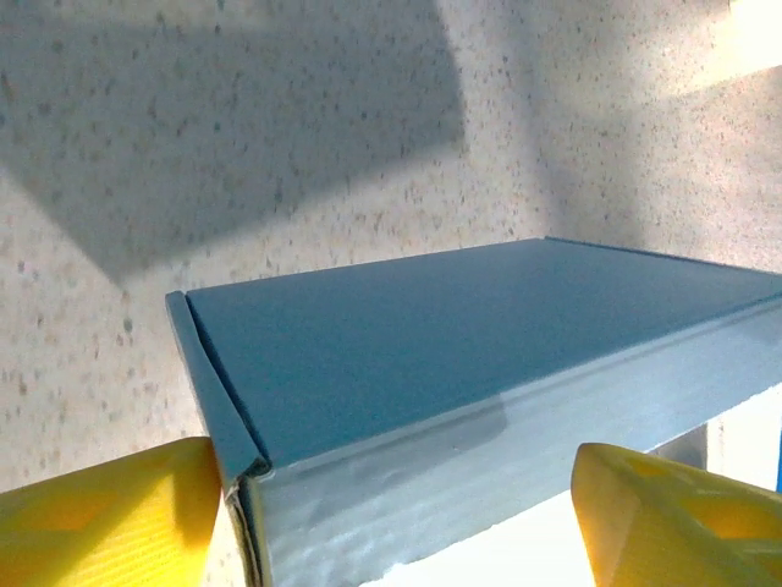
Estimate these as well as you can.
Q: Based on the wrist camera image, which vertical direction must the end effector shift to point directly at the box seen at (x=397, y=404)?
Answer:
up
What is the depth value of the box seen at (x=397, y=404) (meters)? Just the number.
Answer:
0.092
